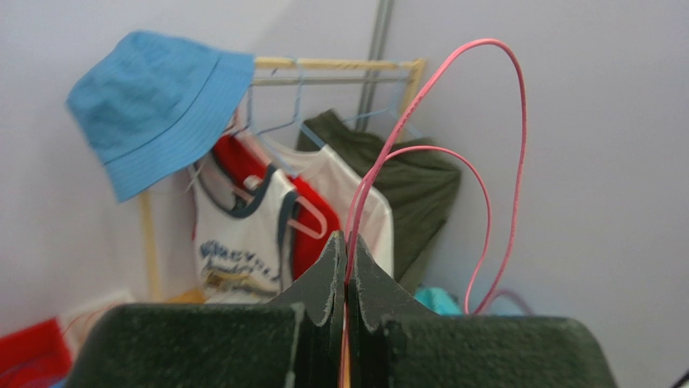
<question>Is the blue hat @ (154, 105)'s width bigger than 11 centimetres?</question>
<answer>yes</answer>
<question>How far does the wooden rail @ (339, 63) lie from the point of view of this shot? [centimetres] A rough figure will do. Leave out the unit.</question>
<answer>64</answer>
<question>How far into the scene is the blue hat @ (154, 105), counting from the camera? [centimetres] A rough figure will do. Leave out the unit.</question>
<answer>42</answer>
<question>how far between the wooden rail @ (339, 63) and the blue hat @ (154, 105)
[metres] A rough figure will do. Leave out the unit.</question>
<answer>0.34</answer>
